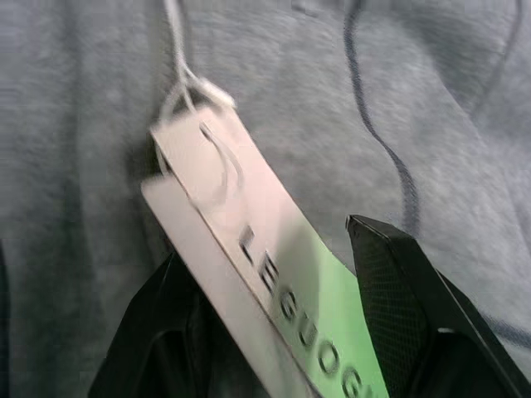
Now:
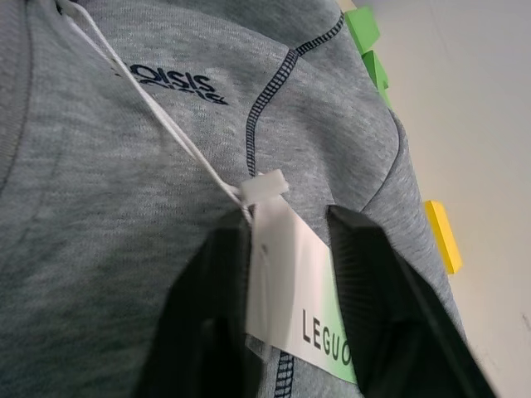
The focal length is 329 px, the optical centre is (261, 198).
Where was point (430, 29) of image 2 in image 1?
out of view
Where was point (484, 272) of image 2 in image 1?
out of view
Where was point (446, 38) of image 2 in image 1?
out of view
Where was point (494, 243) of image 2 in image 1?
out of view
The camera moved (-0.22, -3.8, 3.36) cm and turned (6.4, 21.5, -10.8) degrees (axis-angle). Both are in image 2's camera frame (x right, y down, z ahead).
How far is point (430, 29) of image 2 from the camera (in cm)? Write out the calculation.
In image 1: out of view, so can't triangulate
Depth ≈ 61.8 cm
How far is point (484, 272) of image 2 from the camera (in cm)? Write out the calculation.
In image 1: out of view, so can't triangulate
Depth ≈ 49.2 cm
